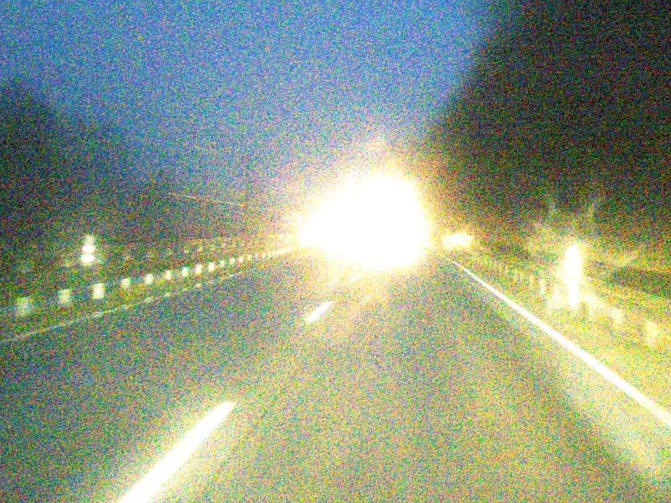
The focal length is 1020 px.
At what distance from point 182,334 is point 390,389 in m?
5.59

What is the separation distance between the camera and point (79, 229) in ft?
61.7

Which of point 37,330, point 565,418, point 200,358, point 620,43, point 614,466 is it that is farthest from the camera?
point 620,43

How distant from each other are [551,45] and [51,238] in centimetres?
2056

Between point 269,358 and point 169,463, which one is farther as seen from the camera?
point 269,358

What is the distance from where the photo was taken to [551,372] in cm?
1030

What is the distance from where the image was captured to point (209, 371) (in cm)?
1039

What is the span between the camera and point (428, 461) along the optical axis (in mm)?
6599

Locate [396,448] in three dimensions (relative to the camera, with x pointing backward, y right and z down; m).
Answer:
(-6.87, 0.41, 1.26)

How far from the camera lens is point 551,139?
4446cm

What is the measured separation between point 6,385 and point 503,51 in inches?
1195

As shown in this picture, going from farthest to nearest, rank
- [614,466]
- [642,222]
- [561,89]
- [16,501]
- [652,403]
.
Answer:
[561,89] → [642,222] → [652,403] → [614,466] → [16,501]

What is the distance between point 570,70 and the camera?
1414 inches

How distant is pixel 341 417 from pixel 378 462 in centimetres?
156

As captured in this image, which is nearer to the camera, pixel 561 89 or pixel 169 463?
pixel 169 463

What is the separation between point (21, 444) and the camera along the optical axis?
7001mm

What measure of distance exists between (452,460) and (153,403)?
2.79m

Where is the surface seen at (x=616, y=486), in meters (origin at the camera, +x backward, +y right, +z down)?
(-5.80, 1.61, 1.29)

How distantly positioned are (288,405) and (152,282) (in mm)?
16364

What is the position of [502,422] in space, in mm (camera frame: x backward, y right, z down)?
(-7953, 1303, 1273)

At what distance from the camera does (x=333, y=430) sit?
761 centimetres

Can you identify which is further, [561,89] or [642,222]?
[561,89]

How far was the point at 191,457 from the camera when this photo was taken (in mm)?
6773
